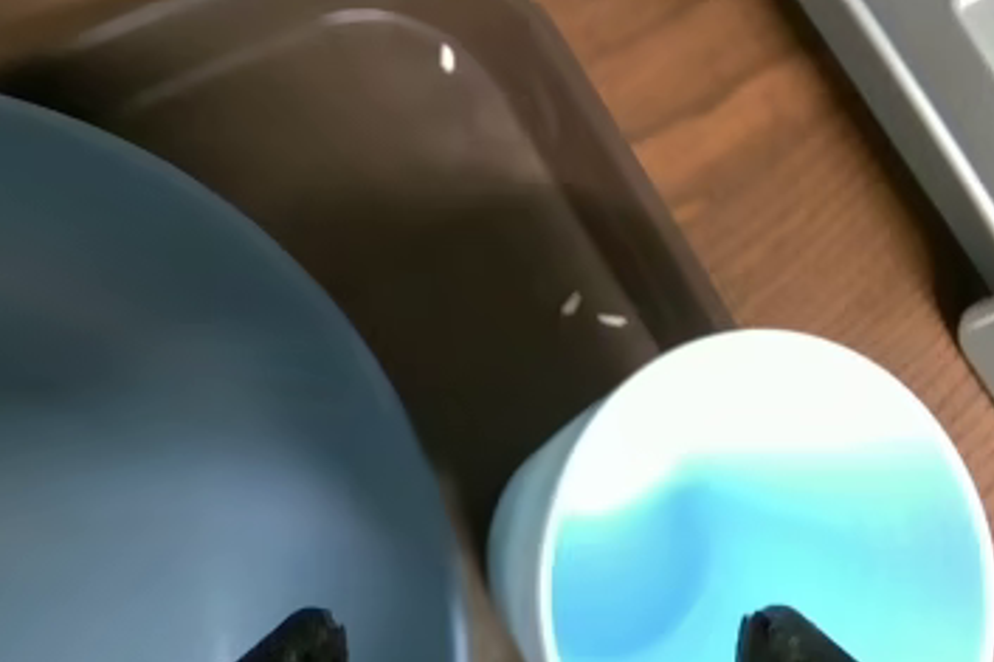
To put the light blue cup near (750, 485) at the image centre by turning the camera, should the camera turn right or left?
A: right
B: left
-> A
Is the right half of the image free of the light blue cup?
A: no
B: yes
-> A
